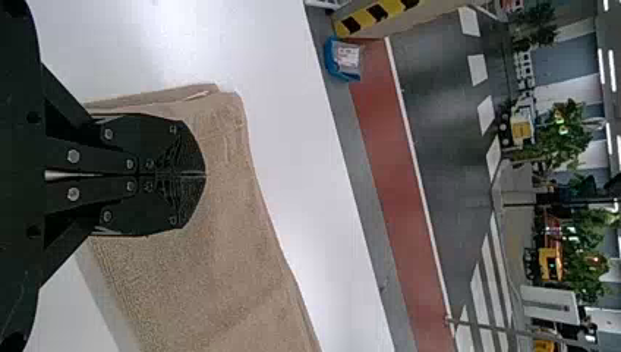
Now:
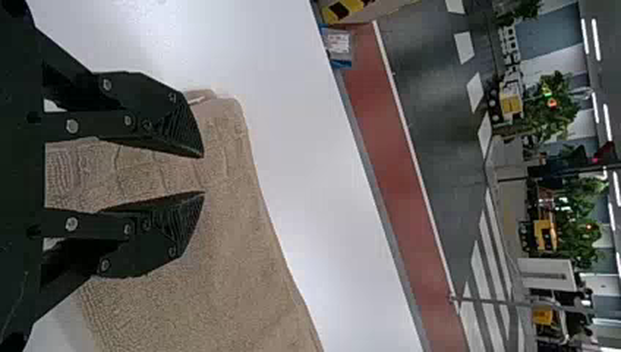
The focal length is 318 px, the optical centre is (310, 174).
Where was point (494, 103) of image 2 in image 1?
[505, 127]
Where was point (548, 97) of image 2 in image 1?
[560, 125]
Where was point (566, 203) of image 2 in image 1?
[573, 233]
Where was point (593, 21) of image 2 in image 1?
[610, 52]
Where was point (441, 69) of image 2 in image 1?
[452, 90]
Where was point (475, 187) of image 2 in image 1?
[479, 210]
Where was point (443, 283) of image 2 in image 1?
[439, 305]
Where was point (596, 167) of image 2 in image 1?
[607, 199]
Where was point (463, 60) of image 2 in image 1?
[475, 82]
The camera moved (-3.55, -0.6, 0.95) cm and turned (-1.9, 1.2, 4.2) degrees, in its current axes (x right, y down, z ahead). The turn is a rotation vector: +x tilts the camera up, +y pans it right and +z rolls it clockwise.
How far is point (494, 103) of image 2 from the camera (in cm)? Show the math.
Match in image 1: (505, 127)
Lens distortion: small
Without the rotation = (505, 127) rotated by (1.9, -1.2, -4.2) degrees = (493, 103)
Parallax in x = 493 - 494 = -1 px, too small to triangulate
Depth: about 780.7 cm
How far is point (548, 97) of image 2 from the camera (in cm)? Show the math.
Match in image 1: (560, 125)
Lens distortion: small
Without the rotation = (560, 125) rotated by (1.9, -1.2, -4.2) degrees = (546, 97)
Parallax in x = 546 - 548 = -2 px, too small to triangulate
Depth: about 766.8 cm
